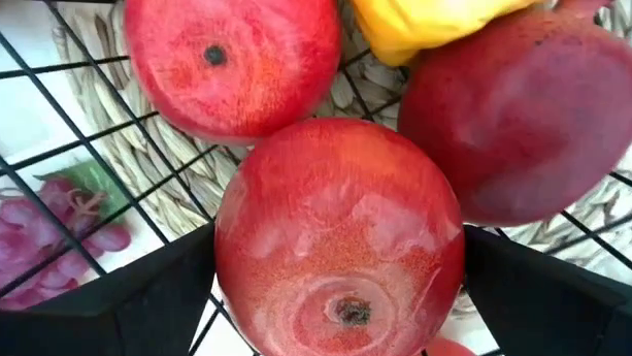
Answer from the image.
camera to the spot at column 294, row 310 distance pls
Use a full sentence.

The scene depth at the spot at column 294, row 310 is 8.0 centimetres.

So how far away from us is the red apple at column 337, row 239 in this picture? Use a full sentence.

The red apple at column 337, row 239 has a depth from the camera of 7.7 centimetres.

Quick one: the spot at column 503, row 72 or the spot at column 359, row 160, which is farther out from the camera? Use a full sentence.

As for the spot at column 359, row 160 and the spot at column 503, row 72, the farther away is the spot at column 503, row 72.

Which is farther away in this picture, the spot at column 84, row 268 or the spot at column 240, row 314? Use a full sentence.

Given the spot at column 84, row 268 and the spot at column 240, row 314, the farther one from the lens is the spot at column 84, row 268.

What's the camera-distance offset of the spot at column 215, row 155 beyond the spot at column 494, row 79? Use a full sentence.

Relative to the camera, the spot at column 215, row 155 is deeper than the spot at column 494, row 79 by 8.7 centimetres.

